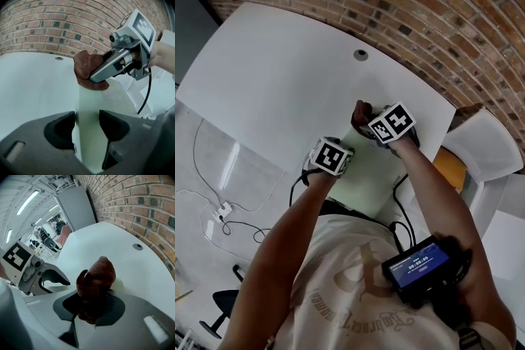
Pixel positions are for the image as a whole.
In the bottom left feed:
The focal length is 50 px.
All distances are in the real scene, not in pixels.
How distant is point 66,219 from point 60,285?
1.144m

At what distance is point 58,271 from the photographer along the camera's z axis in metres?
0.165

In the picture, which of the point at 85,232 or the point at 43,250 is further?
the point at 43,250

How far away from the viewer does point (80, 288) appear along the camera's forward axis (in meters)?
0.070

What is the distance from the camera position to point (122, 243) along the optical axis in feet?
0.835

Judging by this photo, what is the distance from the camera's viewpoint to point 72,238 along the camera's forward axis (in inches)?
22.59

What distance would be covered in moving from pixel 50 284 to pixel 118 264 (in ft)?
1.207

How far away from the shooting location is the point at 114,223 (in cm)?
44.6

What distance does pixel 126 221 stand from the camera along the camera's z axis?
280 mm

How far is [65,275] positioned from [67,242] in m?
0.485

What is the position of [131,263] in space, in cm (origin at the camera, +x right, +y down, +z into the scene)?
(18.2, 0.4, 17.3)

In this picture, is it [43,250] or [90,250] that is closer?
[90,250]

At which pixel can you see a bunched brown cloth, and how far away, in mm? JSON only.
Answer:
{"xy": [98, 274], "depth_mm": 80}

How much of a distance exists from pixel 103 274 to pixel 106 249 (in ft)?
0.737

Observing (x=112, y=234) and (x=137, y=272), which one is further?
(x=112, y=234)

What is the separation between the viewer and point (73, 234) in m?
0.665

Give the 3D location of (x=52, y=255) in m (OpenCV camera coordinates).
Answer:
(-1.921, -0.366, 2.538)

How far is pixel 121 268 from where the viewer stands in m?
0.181
